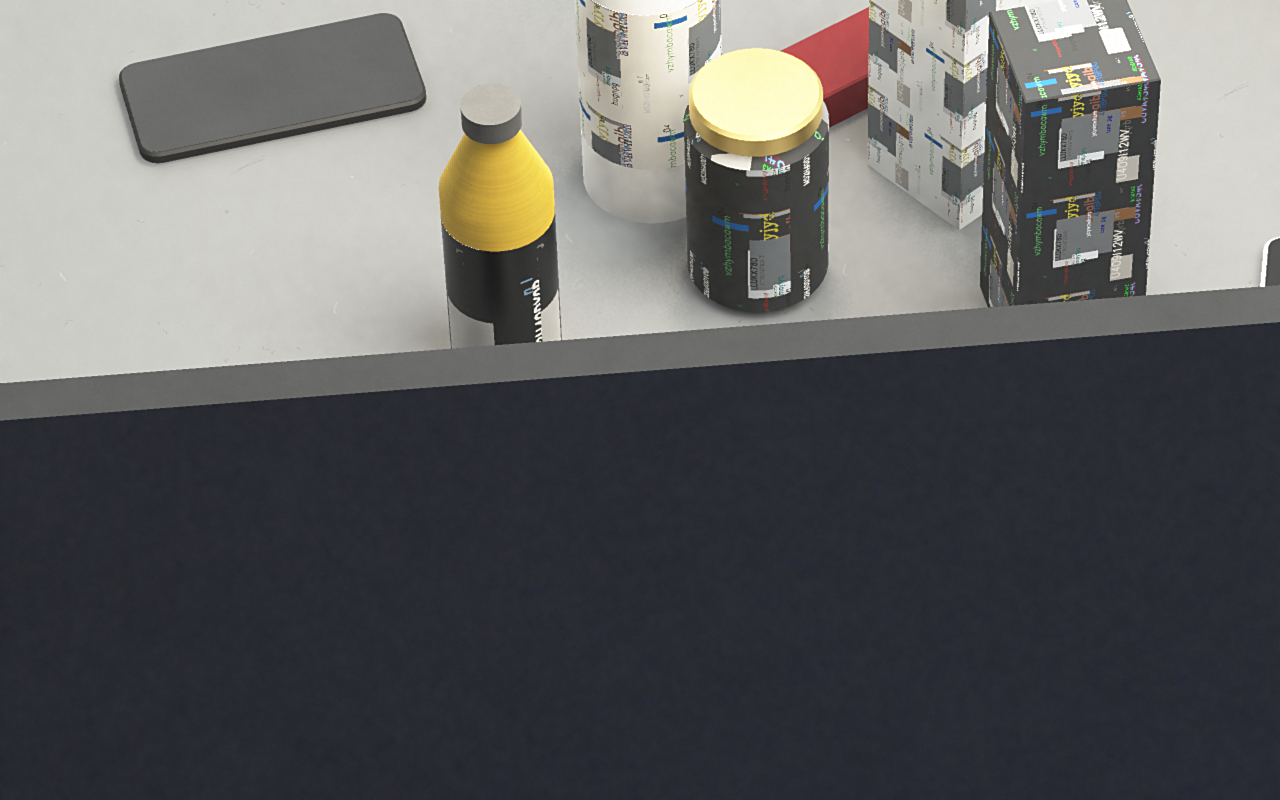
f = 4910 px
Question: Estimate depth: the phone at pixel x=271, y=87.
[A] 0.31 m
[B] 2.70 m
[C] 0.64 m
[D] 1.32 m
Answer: [B] 2.70 m

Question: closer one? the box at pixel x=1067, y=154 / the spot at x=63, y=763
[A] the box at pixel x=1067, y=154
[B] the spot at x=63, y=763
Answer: [B] the spot at x=63, y=763

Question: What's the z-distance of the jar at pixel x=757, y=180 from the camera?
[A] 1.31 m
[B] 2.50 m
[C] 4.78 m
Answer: [B] 2.50 m

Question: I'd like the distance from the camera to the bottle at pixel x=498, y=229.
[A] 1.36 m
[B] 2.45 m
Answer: [B] 2.45 m

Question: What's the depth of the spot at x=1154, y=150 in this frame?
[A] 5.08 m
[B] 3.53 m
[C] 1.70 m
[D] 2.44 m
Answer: [D] 2.44 m

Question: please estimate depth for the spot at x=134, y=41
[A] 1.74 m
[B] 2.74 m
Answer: [B] 2.74 m

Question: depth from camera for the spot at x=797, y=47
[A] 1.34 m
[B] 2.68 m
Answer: [B] 2.68 m

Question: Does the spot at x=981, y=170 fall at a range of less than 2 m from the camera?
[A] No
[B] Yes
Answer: [A] No

